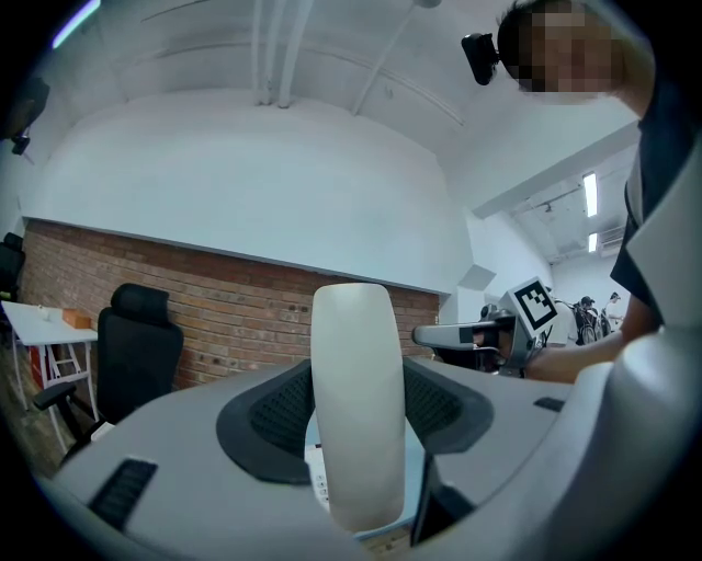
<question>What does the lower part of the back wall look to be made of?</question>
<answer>Brick</answer>
<question>Which is the more distant of the handset seen at 357,385 and pixel 343,174?</question>
<answer>pixel 343,174</answer>
<question>I need the actual distance from the handset seen at 357,385 to pixel 357,399, not the on-screen one. Give it in meters. Number only.</question>
<answer>0.008</answer>
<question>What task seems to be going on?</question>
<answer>Picking up or placing a white object with a gripper</answer>
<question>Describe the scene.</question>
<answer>A fisheye view from a gripper shows a long, rounded white object between its dark jaws, above a light blue surface. On the right, a person wearing a head-mounted device holds another gripper with a square black-and-white marker. Behind them is a room with a white upper wall, a brick lower wall, a black office chair and a white table.</answer>
<question>Are the camera and pixel 381,222 less than 0.44 metres apart?</question>
<answer>No</answer>
